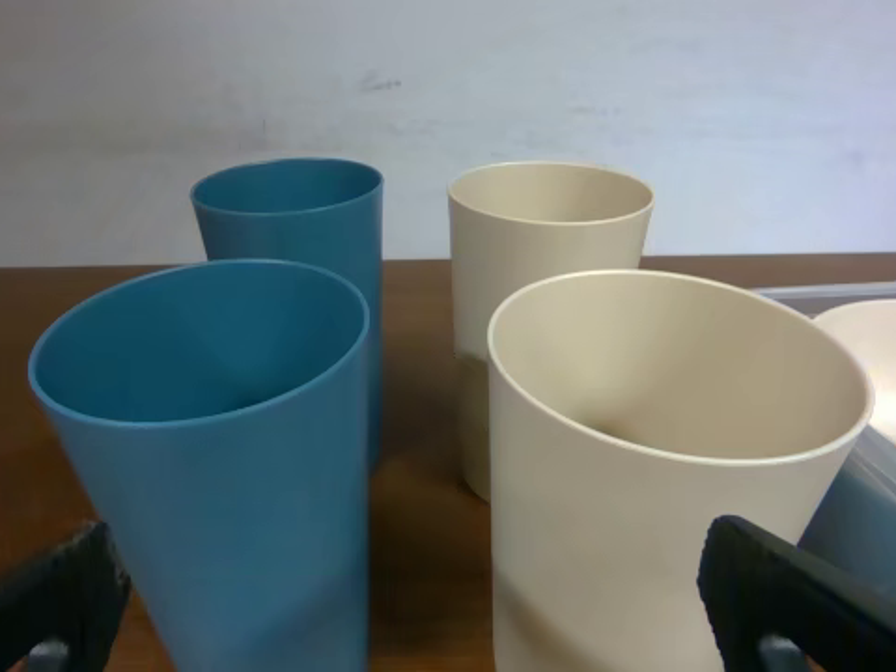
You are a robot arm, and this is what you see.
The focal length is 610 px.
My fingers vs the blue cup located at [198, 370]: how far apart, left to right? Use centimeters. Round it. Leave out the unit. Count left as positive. 7
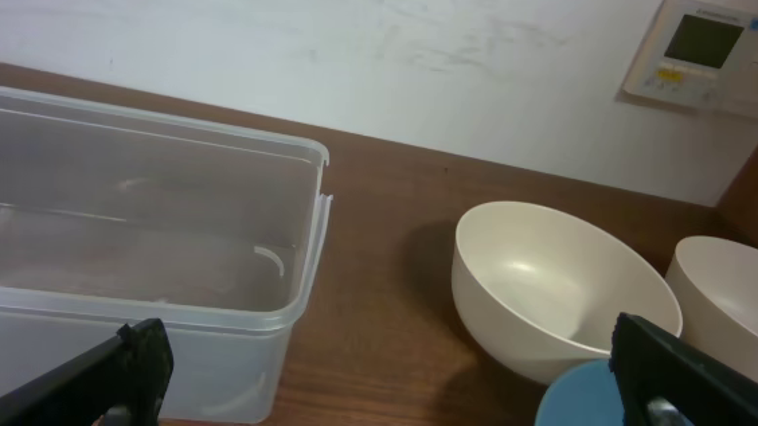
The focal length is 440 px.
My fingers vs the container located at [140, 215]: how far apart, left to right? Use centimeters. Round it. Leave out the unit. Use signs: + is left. 20
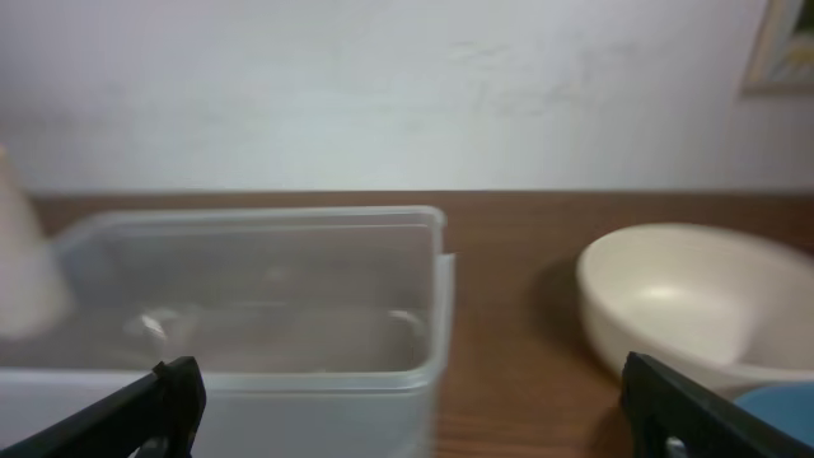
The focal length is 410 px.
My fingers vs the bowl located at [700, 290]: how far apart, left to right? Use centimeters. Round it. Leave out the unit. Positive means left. -26
